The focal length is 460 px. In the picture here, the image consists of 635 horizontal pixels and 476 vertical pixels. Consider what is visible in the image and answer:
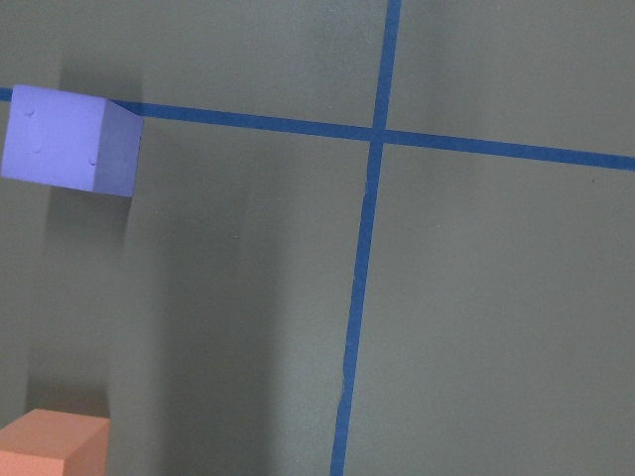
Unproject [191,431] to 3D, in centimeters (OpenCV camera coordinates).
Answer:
(-9.7, 15.1, 35.4)

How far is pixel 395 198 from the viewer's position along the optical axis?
0.35 meters

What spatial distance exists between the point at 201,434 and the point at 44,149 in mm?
234

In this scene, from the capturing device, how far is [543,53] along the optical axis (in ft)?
1.13

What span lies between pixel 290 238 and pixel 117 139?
0.457 feet

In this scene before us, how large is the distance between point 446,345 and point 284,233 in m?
0.15

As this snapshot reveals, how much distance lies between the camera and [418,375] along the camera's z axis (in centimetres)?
35.1

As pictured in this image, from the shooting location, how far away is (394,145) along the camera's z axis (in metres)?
0.35

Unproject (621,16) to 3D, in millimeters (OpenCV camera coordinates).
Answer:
(229, -166, 342)

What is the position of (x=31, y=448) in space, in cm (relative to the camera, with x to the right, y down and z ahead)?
(-18.7, 13.9, 29.7)

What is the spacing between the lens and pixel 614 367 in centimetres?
34.8

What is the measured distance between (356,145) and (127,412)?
0.890ft

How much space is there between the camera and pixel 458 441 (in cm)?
35.1

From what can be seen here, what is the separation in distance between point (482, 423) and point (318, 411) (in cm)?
12.6

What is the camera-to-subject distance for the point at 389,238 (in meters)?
0.35

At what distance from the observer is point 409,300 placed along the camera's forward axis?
0.35m

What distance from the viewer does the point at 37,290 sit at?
0.35 meters

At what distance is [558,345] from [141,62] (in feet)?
1.26
